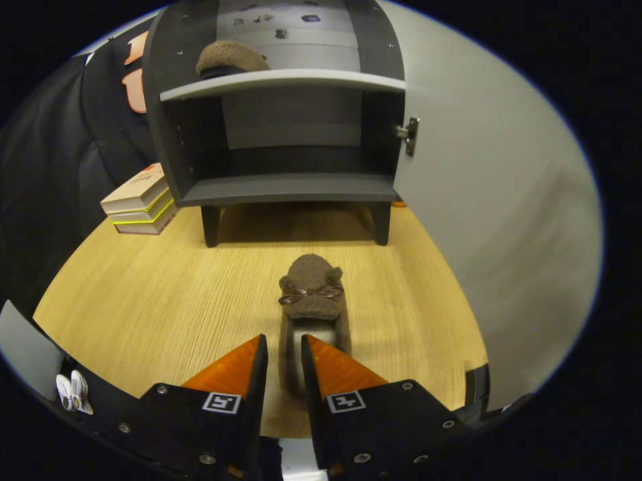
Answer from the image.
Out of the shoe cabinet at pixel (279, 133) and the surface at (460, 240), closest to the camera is the surface at (460, 240).
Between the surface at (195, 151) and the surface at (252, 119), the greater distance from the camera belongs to the surface at (252, 119).
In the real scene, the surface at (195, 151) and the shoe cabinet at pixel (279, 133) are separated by 0.228 m, point to point.
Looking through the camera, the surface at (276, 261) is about 0.336 m away.
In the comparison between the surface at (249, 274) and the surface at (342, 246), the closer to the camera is the surface at (249, 274).
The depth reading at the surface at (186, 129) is 0.259 m.
